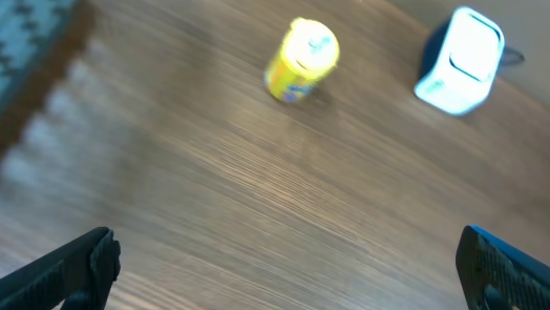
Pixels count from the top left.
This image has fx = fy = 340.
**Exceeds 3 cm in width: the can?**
yes

